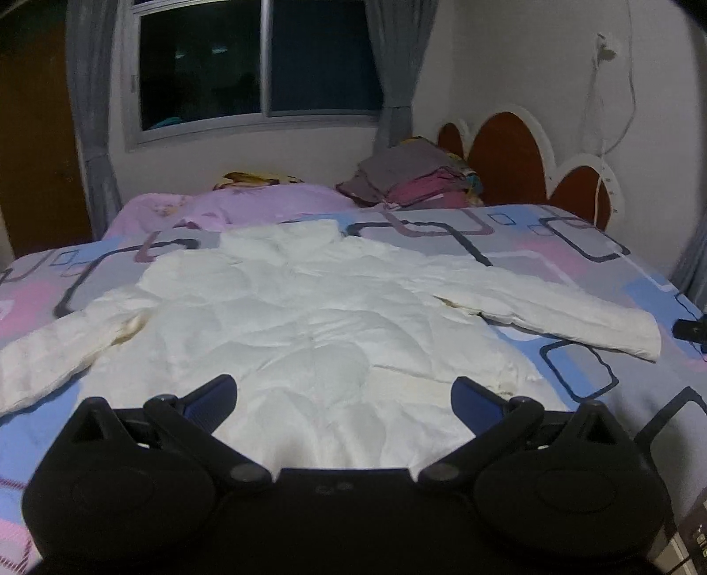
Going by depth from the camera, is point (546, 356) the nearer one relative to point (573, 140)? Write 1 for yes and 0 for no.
1
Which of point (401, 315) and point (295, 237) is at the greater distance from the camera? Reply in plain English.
From the camera's viewpoint, the farther of point (401, 315) and point (295, 237) is point (295, 237).
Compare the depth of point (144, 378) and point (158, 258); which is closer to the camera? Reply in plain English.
Point (144, 378) and point (158, 258) differ in depth, and the closer of them is point (144, 378).
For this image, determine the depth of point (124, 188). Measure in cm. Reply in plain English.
The camera is separated from point (124, 188) by 152.4cm.
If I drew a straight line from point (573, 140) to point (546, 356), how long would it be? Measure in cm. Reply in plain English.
Taking depth into account, point (573, 140) and point (546, 356) are 118.6cm apart.
